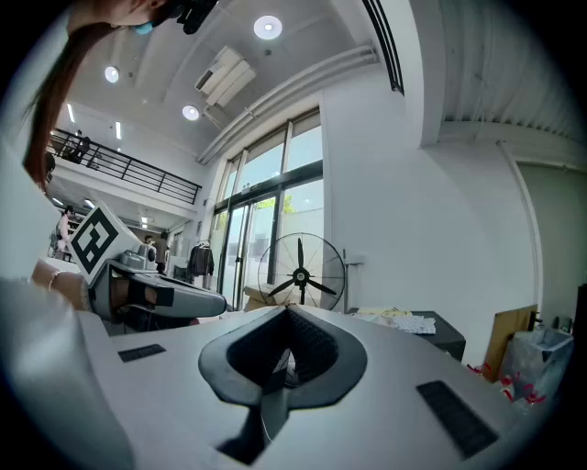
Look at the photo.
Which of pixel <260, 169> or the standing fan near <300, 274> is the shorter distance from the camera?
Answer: standing fan near <300, 274>
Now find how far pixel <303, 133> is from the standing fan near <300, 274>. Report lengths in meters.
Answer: 2.66
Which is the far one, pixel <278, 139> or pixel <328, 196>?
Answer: pixel <278, 139>
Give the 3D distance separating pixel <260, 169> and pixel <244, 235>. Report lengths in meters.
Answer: 1.51
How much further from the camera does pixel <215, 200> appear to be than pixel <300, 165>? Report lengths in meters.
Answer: 1.47
